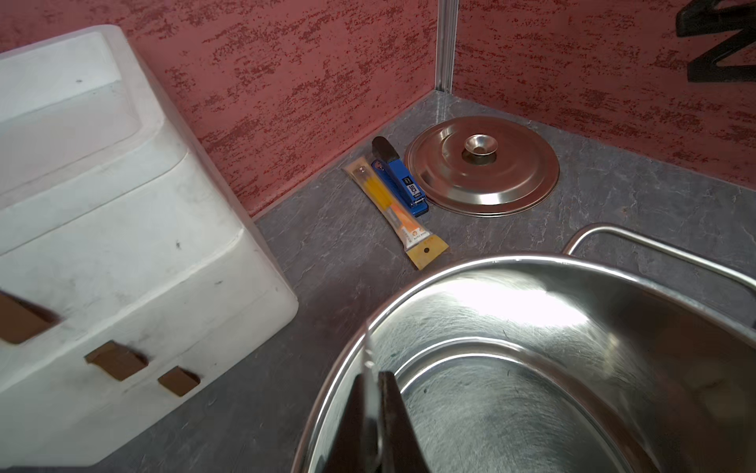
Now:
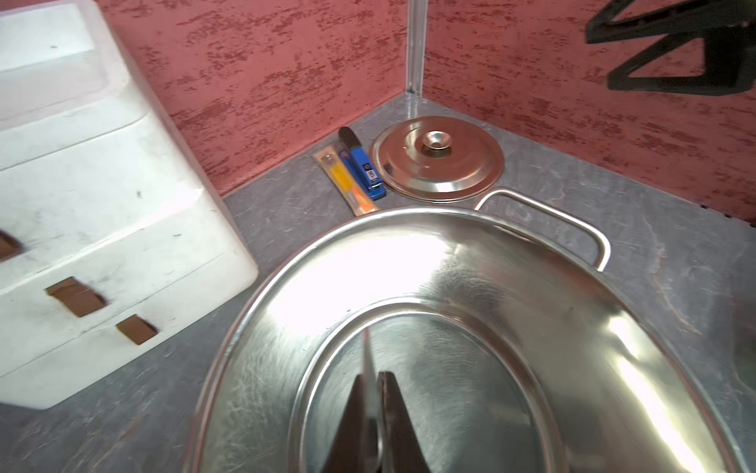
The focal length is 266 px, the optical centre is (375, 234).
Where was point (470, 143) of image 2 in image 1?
[518, 147]
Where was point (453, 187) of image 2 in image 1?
[503, 198]
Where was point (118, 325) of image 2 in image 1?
[160, 379]
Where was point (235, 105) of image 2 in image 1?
[263, 122]
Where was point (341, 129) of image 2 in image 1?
[376, 140]
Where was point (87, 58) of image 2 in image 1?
[115, 90]
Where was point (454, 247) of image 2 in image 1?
[545, 293]
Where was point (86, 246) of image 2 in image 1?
[125, 307]
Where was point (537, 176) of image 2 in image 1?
[600, 180]
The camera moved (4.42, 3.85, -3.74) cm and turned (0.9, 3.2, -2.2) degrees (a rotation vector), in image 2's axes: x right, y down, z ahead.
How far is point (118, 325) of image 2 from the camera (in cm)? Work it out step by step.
In image 1: (160, 379)
Lens distortion: small, but non-square pixels can throw off triangulation
Depth ≈ 28.6 cm
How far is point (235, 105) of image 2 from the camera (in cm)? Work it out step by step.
In image 1: (263, 122)
Lens distortion: small, but non-square pixels can throw off triangulation
Depth ≈ 46.7 cm
